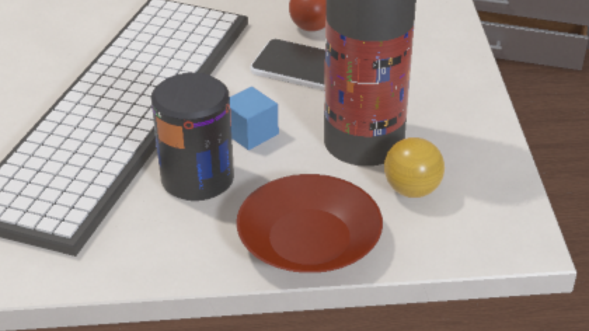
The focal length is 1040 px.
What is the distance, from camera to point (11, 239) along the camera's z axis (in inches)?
39.63

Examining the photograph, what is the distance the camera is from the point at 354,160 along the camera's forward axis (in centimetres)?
109.1

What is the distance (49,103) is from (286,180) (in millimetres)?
307

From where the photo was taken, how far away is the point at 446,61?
1246 mm

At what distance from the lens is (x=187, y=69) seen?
120.1 cm

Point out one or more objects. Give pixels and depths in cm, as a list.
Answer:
- ball (309, 7): 125.5 cm
- plate (309, 223): 102.0 cm
- can (194, 135): 99.5 cm
- keyboard (97, 131): 111.4 cm

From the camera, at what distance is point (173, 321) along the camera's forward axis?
2.12 meters

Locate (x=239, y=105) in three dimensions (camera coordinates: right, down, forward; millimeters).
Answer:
(-57, -62, 1104)

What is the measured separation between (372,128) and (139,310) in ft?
0.98

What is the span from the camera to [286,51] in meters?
1.25

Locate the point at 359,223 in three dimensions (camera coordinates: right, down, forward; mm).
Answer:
(64, 57, 1010)

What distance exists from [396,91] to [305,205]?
0.481ft

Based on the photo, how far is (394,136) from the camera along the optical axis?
42.61 inches

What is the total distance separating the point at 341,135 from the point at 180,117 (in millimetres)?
183

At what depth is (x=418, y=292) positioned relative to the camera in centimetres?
97.1
